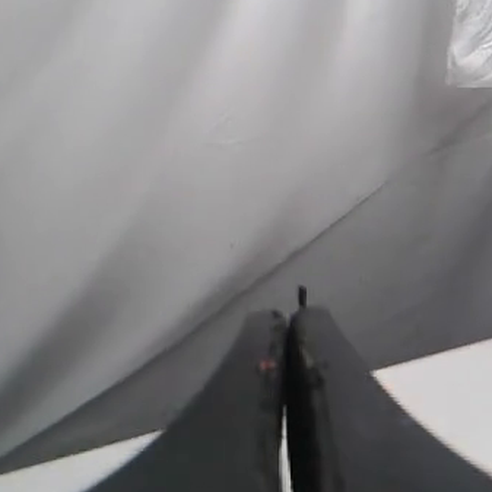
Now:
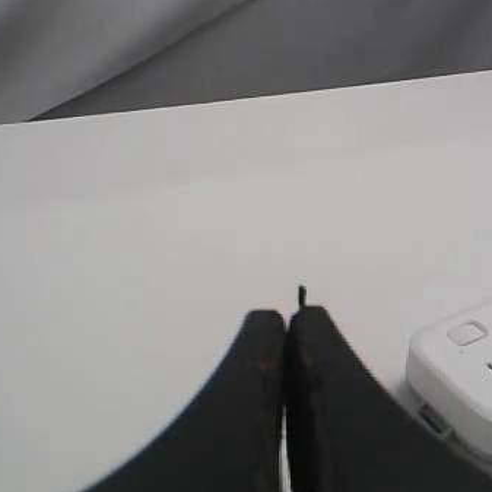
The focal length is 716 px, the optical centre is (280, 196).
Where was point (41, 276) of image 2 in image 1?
out of view
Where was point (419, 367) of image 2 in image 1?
out of view
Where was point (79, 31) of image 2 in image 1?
[129, 325]
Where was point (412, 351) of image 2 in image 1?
out of view
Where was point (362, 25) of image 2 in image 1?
[385, 268]
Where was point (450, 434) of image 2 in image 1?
out of view
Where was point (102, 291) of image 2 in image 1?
out of view
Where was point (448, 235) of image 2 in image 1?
out of view
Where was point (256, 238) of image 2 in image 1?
out of view
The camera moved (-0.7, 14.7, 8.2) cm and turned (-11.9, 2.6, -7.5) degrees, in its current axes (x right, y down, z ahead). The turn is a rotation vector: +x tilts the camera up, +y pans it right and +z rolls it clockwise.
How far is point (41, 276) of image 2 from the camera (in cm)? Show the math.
In image 1: out of view, so can't triangulate
Estimated depth ~ 44.8 cm
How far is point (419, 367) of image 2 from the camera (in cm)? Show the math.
In image 1: out of view, so can't triangulate
Estimated depth ~ 33.7 cm
